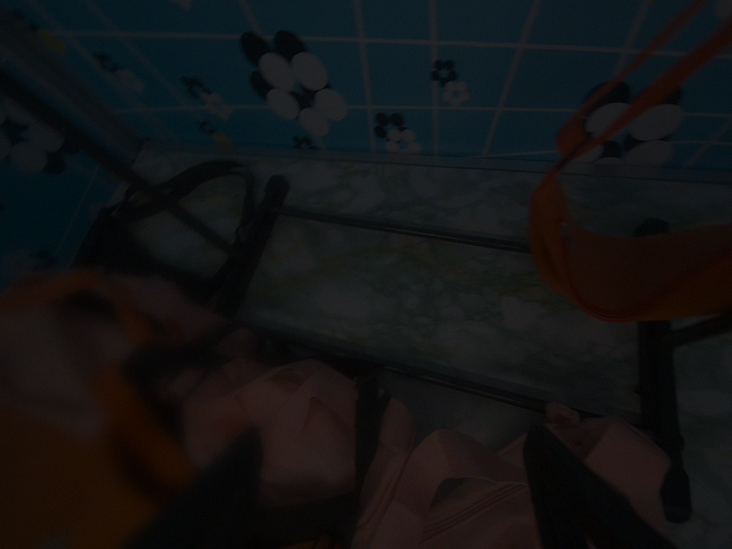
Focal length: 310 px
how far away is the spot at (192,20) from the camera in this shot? The range from the camera to the spot at (192,20) is 0.456 m.
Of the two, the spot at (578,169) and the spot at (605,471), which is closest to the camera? Comparing the spot at (578,169) and the spot at (605,471), the smaller distance from the camera belongs to the spot at (605,471).
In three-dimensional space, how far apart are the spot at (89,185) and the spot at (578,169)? Straight-line distance, the spot at (89,185) to the spot at (578,169): 0.932 m.
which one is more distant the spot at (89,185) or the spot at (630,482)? Given the spot at (89,185) and the spot at (630,482), the farther one from the lens is the spot at (89,185).
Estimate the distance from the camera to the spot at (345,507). The spot at (345,507) appears at a camera distance of 0.288 m.
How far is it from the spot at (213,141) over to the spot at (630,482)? The real-world distance between the spot at (213,141) and the spot at (630,482) is approximately 0.800 m.
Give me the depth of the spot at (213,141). From the lens, the spot at (213,141) is about 0.673 m away.
